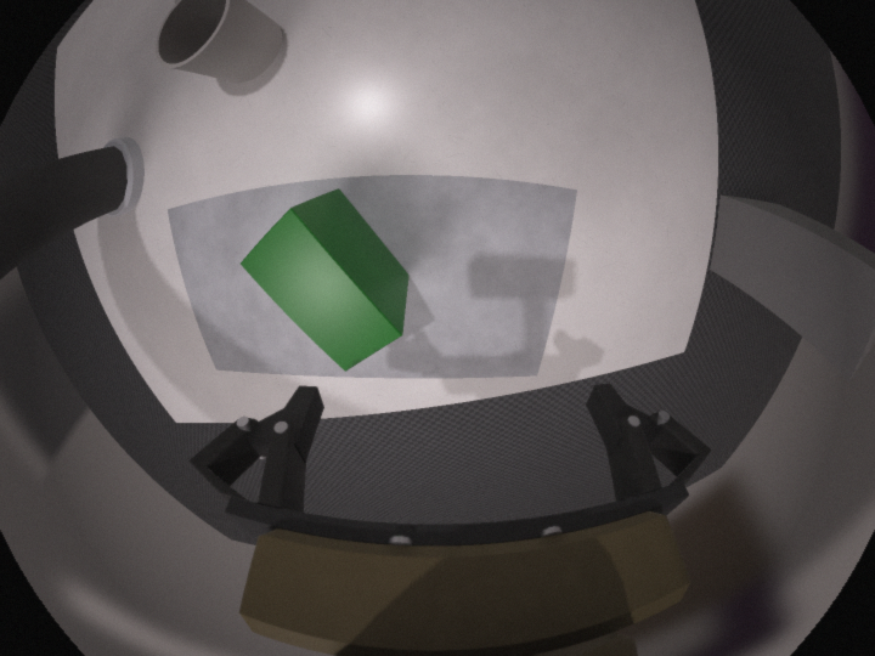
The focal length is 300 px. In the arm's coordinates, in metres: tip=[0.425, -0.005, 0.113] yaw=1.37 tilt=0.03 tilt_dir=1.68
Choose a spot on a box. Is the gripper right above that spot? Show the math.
Box: pixel (332, 278)
Spot straight below the gripper: (438, 252)
Error right in the image ≈ -0.063 m
Error up in the image ≈ 0.018 m (measured in the arm's xy plane; from this camera angle, the point appears below the landing spot)
Image right, in the arm's axes = (cos(yaw), sin(yaw)) = (cos(1.37), sin(1.37)) = (0.199, 0.980)
Image up, in the arm's axes = (-sin(yaw), cos(yaw)) = (-0.980, 0.199)
Move = error right · image right + error up · image up = -0.063 · (0.199, 0.980) + 0.018 · (-0.980, 0.199) = (-0.030, -0.058) m
Target = tip + move = (0.425, -0.005) + (-0.030, -0.058) = (0.395, -0.063) m
Length of the move = √((-0.030)² + (-0.058)²) = 0.065 m
Lined up (within 0.02 m)? 0.065 ≥ 0.02, so no
